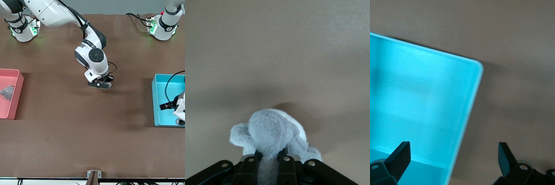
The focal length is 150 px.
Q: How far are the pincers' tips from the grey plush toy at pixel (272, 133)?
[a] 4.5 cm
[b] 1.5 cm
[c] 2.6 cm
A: a
